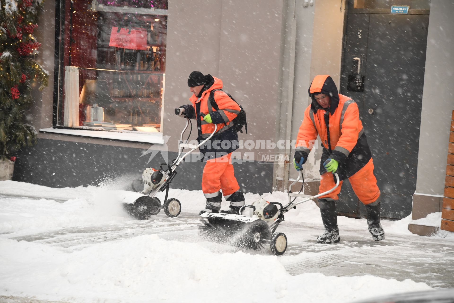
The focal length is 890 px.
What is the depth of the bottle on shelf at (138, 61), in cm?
1712.5
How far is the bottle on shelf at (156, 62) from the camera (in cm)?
1690.6
